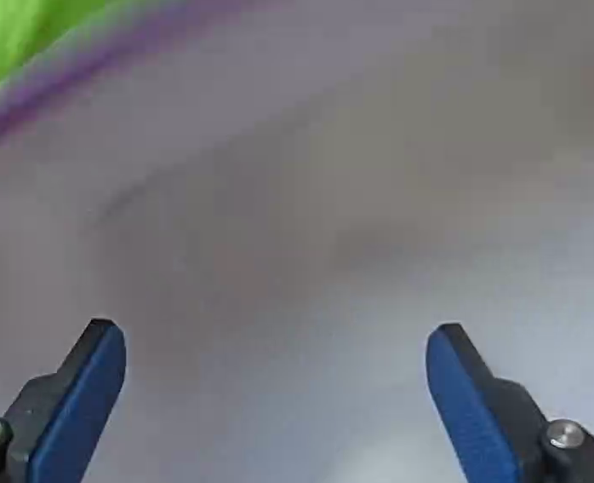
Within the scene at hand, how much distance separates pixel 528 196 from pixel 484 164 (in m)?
0.017

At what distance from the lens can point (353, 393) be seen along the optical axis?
150 mm

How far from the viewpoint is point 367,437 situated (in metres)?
0.149

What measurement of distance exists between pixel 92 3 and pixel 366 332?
0.123 meters

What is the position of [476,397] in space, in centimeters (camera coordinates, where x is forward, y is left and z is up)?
(8.9, -3.2, -2.8)

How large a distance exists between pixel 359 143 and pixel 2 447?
122 mm

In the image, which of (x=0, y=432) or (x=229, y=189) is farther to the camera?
(x=229, y=189)

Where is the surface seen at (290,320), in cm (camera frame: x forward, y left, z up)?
(15.1, 0.2, -2.3)

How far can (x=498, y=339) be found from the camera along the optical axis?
5.88 inches

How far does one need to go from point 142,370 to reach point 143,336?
11 millimetres

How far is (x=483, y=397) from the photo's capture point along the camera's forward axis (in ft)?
0.289

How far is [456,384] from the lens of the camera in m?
0.098

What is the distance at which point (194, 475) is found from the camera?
15.0 cm

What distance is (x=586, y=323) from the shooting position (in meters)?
0.149

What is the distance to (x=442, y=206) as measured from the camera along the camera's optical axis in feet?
0.498

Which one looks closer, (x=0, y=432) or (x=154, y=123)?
(x=0, y=432)

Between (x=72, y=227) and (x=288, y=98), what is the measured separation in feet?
0.252

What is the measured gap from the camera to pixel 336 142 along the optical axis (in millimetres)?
152

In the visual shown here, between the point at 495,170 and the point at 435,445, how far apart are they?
8.5 centimetres

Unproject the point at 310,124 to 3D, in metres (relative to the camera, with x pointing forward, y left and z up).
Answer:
(0.153, -0.004, 0.034)
